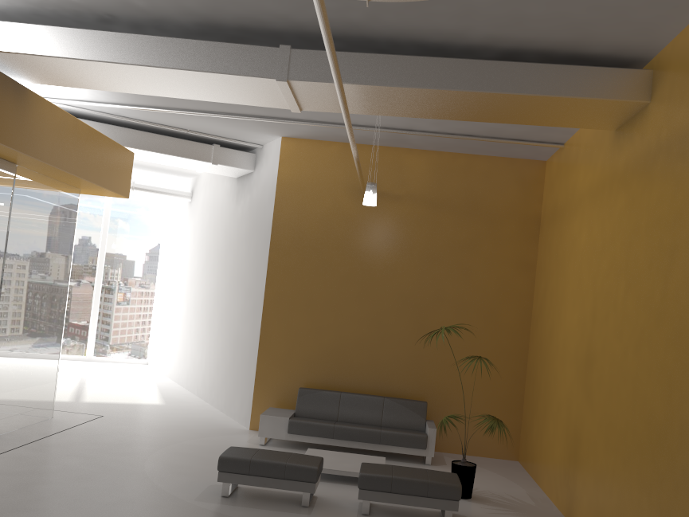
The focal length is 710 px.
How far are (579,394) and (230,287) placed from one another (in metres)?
6.70

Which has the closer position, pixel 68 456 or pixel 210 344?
pixel 68 456

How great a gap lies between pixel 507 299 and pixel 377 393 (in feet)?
7.87

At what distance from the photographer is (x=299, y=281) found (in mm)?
10754

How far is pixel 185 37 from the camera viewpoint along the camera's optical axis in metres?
7.09

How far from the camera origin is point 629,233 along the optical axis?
6430 millimetres

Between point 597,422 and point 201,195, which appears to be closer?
point 597,422

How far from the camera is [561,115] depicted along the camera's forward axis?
22.6 ft

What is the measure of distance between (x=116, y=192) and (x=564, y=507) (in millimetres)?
7268

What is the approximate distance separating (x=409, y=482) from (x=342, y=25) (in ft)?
14.2

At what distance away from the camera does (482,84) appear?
20.9 feet

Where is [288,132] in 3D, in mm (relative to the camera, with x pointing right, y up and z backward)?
(-833, 1879, -10615)

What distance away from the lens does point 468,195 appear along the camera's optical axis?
35.0 feet

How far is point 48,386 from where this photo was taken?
981cm

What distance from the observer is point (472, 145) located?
1018 centimetres

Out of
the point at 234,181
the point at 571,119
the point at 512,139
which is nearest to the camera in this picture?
the point at 571,119

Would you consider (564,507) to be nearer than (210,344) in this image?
Yes

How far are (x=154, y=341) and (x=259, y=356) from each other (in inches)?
302

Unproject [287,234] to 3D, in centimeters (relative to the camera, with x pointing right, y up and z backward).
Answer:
(-86, 36, -1082)

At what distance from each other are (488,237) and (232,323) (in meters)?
4.52

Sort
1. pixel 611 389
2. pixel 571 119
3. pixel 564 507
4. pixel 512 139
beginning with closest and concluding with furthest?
pixel 611 389 < pixel 571 119 < pixel 564 507 < pixel 512 139

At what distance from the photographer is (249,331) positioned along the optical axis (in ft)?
36.6

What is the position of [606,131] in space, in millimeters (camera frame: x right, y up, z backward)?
(2802, 1361, -7555)
